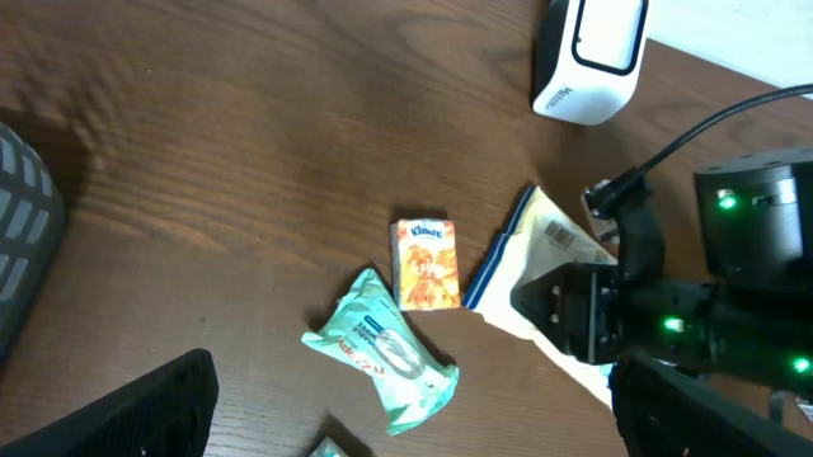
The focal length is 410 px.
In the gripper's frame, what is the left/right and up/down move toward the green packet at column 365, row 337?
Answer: left by 3.3 centimetres; down by 13.5 centimetres
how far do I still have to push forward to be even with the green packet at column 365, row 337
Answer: 17.0 centimetres
